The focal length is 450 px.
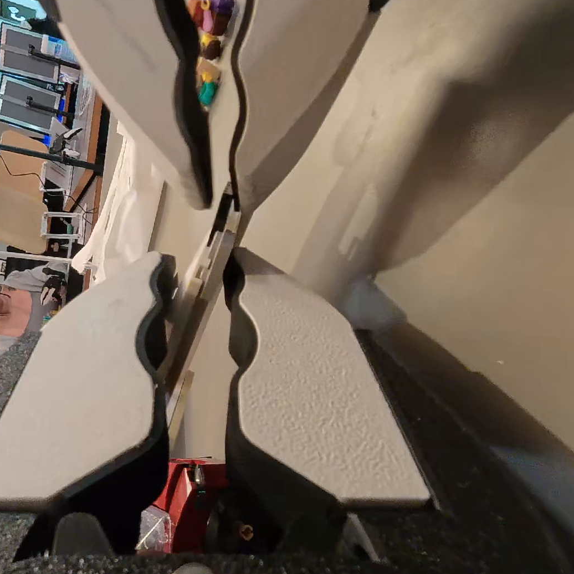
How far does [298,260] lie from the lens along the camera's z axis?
178 mm

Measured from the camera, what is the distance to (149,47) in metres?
0.087

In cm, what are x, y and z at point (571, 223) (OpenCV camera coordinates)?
(5.4, -1.3, 10.3)

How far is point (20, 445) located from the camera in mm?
63

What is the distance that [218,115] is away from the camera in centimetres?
26.8

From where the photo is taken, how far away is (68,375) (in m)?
0.076

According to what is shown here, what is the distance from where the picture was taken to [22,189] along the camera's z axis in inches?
71.99

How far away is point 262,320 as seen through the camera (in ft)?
0.320

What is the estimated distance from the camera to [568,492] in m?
0.097

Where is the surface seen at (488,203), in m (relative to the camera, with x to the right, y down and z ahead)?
(0.045, -0.020, 0.118)

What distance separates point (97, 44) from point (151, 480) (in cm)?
8.5

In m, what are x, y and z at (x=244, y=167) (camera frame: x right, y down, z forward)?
(-0.011, -0.028, 0.105)

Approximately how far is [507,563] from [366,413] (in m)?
0.026

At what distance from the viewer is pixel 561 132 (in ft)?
0.352
